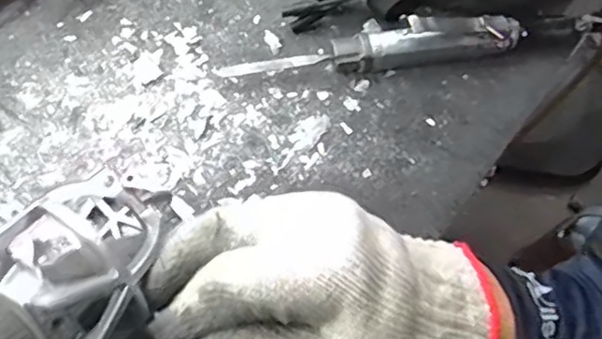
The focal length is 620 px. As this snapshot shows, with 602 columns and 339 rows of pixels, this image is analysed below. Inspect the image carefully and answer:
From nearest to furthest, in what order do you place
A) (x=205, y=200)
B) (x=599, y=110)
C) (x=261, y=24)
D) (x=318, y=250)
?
(x=318, y=250), (x=205, y=200), (x=261, y=24), (x=599, y=110)

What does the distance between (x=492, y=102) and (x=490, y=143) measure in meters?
0.040

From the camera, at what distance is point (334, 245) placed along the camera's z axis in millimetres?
274

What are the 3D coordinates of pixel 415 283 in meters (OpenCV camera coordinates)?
(0.051, 0.050, 0.293)

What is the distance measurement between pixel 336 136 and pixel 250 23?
0.129m

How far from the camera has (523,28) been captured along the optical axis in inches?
20.40

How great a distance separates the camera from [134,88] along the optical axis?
510 millimetres

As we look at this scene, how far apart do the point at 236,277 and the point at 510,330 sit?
0.145 meters

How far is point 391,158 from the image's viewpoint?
498 mm

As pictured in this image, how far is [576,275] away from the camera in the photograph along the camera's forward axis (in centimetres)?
37.4

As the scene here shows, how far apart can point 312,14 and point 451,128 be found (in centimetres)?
14.9

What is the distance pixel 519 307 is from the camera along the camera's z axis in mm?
329

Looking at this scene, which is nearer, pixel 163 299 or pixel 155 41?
pixel 163 299

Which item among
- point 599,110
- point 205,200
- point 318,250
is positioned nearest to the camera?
point 318,250

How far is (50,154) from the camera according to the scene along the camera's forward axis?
1.606 ft

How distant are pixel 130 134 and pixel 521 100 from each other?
1.058ft

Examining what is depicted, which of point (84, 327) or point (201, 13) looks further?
point (201, 13)

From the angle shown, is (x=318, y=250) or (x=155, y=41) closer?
(x=318, y=250)

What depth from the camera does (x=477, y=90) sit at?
0.524m

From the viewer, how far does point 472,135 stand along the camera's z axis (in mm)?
509

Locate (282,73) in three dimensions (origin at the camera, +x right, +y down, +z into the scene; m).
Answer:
(-0.016, -0.082, 0.521)

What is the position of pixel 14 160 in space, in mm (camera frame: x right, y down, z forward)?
(-228, -8, 487)

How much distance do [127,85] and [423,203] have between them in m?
0.258
